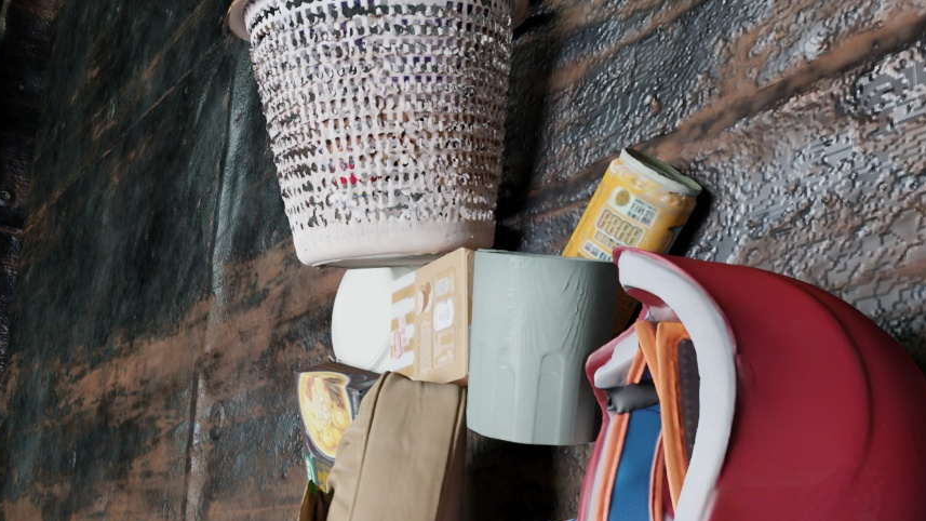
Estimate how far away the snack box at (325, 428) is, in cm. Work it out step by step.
Edge pixels: (364, 369), (309, 481)
Physical span: about 10.5 cm
Span in pixels = sqrt((364 - 309)^2 + (481 - 369)^2) = 125 px
Focal length: about 990 px
Depth = focal length * physical span / span in pixels = 990 * 10.5 / 125 = 83.2 cm
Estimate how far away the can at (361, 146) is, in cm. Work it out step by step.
Edge pixels: (318, 147), (414, 147)
Physical span: about 8.8 cm
Span in pixels = 414 - 318 = 96 px
Depth = focal length * physical span / span in pixels = 990 * 8.8 / 96 = 90.8 cm
